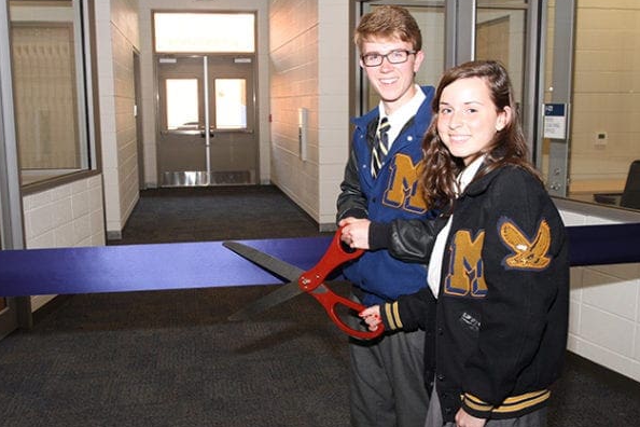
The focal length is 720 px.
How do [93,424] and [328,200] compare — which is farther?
[328,200]

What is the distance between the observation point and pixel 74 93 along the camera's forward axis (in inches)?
211

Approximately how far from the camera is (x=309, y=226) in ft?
26.4

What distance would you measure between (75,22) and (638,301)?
4.22 metres

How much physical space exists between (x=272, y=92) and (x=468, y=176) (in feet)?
34.2

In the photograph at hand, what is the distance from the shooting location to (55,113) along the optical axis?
5.04m

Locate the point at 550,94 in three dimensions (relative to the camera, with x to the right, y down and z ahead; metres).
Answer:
(1.19, -0.61, 3.74)

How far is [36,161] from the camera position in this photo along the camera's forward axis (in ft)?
15.2

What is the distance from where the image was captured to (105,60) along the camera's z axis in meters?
7.20

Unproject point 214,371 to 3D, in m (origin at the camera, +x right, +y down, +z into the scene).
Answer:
(-0.53, 0.80, 3.68)

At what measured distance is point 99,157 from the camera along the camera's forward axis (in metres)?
5.69

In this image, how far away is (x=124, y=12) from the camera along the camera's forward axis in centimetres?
868

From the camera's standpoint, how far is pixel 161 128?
12.0 m

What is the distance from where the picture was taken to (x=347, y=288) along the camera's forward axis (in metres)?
5.18

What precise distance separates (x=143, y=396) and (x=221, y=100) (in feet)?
30.1

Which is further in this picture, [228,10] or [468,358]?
[228,10]

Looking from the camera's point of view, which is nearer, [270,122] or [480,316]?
[480,316]

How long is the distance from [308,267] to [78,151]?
12.6 feet

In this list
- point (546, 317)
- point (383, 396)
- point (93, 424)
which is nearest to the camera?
point (546, 317)

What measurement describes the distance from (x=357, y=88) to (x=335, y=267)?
4.61m

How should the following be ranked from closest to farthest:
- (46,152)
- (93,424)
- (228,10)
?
(93,424) → (46,152) → (228,10)

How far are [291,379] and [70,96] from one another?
2939mm

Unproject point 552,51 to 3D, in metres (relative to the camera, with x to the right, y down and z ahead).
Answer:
(1.20, -0.84, 3.73)
